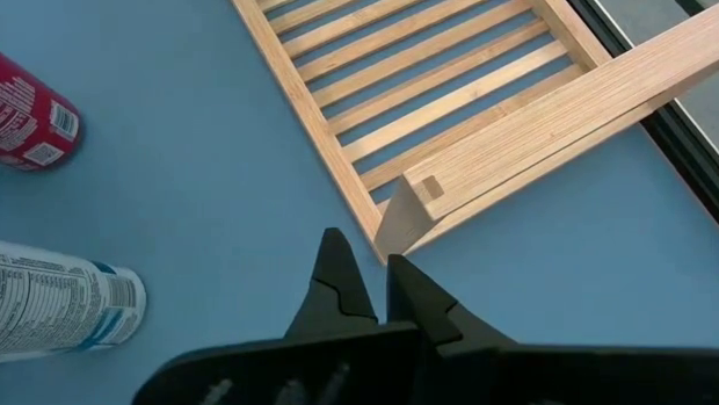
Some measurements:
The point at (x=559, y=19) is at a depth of 31.7 cm.
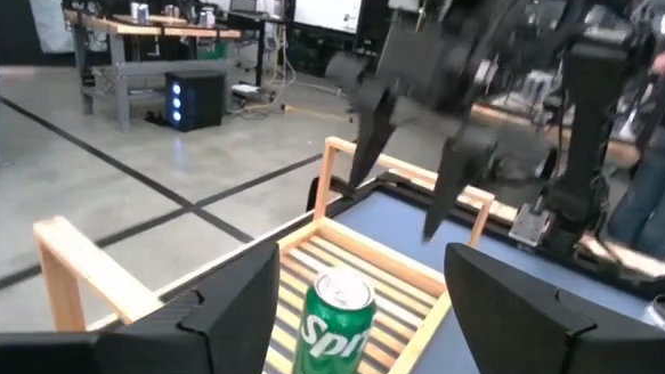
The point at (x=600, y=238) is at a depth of 70.7 cm.
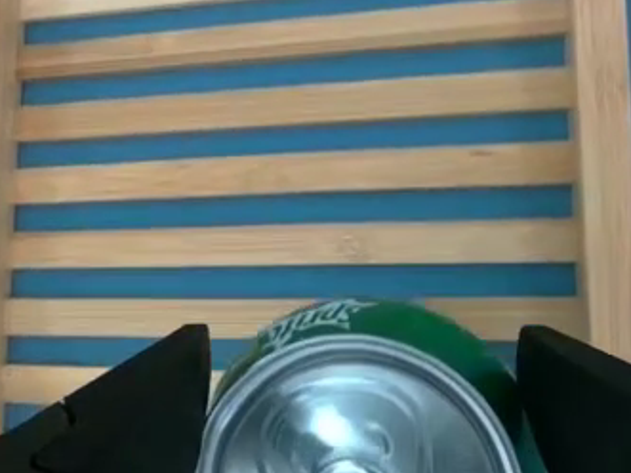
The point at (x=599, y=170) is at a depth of 17.8 cm.
